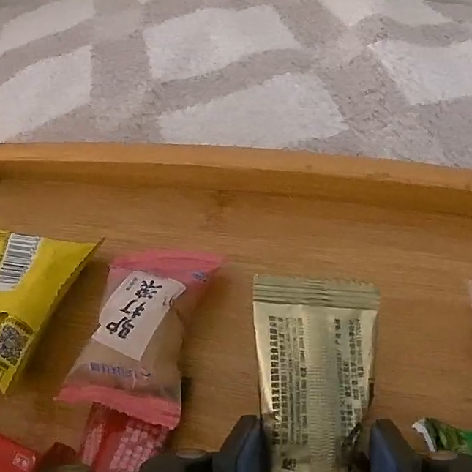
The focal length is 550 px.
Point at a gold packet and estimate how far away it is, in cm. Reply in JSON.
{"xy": [315, 328], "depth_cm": 13.5}
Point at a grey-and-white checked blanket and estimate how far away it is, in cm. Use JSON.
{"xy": [331, 60], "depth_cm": 29.0}
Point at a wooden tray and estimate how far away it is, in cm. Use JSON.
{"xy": [408, 228], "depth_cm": 20.9}
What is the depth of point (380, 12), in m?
0.309
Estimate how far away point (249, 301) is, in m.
0.199
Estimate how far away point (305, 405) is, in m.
0.132
